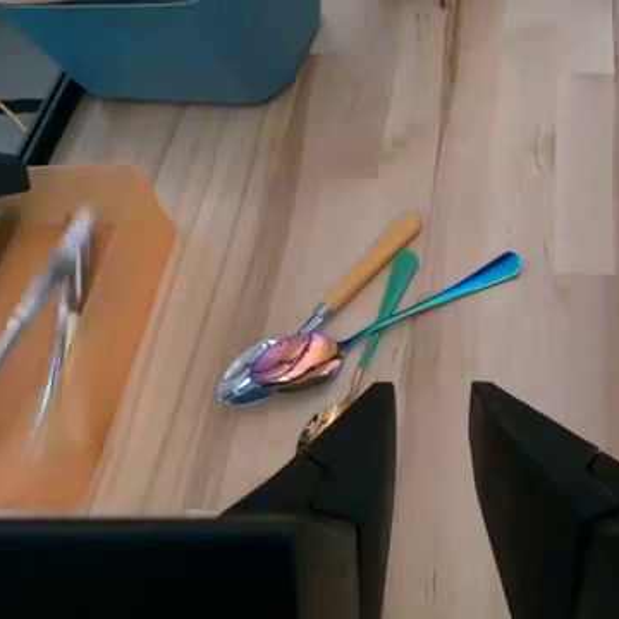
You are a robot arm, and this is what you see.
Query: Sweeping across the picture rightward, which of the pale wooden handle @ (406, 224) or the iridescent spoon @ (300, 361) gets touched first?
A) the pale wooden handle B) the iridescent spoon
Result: B) the iridescent spoon
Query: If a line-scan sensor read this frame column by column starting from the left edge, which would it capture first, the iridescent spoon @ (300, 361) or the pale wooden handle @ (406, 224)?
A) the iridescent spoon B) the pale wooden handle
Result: A) the iridescent spoon
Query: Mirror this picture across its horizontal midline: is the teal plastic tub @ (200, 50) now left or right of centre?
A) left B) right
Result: A) left
